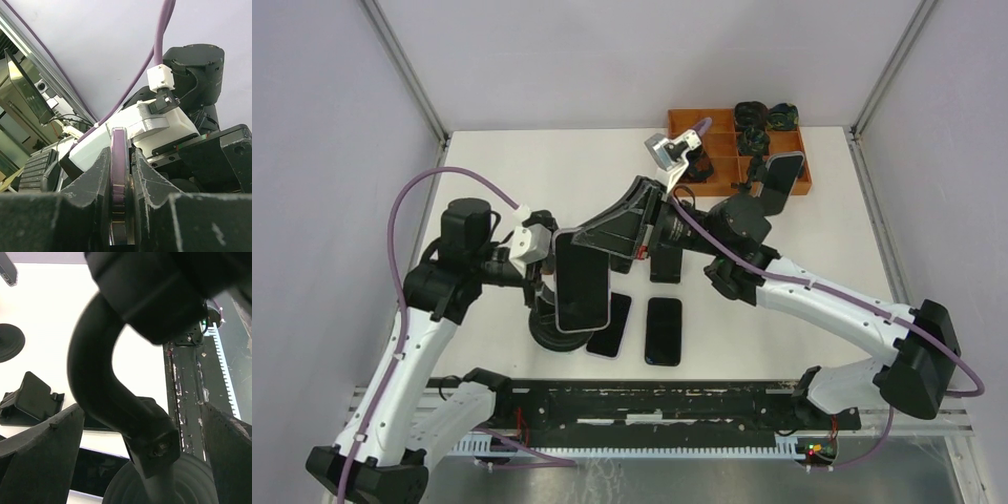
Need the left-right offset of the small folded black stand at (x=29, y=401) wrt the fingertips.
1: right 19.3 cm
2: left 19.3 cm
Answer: 2
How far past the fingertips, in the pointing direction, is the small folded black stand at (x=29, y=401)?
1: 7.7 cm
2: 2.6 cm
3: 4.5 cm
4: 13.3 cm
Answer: 4
